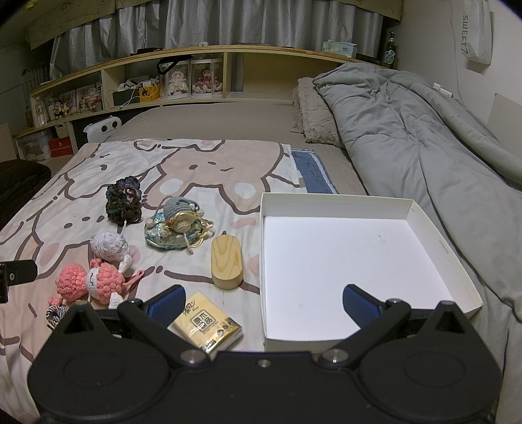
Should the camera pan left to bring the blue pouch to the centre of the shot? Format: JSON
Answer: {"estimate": "yes"}
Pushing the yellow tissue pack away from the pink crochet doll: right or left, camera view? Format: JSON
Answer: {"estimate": "right"}
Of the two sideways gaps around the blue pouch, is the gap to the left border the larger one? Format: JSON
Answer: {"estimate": "no"}
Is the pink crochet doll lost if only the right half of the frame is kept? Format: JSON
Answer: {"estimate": "yes"}
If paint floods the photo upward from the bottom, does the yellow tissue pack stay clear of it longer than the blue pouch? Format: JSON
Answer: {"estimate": "no"}
